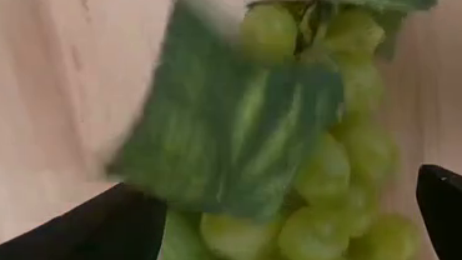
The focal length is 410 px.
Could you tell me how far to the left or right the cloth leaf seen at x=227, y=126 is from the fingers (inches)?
0.7 in left

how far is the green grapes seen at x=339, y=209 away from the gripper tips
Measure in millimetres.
14 mm

